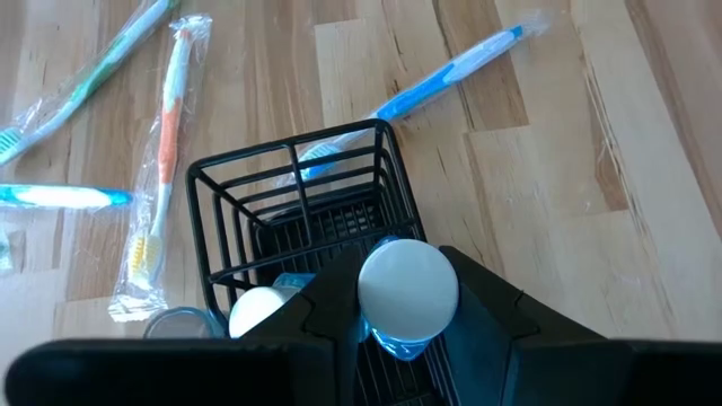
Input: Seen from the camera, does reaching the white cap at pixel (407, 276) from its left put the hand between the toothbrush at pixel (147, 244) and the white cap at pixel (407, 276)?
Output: yes
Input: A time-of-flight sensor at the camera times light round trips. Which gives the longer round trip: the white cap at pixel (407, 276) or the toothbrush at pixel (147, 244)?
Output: the toothbrush
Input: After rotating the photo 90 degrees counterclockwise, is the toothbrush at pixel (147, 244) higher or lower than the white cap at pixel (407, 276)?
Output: lower
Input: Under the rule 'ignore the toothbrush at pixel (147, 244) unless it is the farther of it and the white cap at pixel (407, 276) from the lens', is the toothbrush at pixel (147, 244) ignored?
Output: no
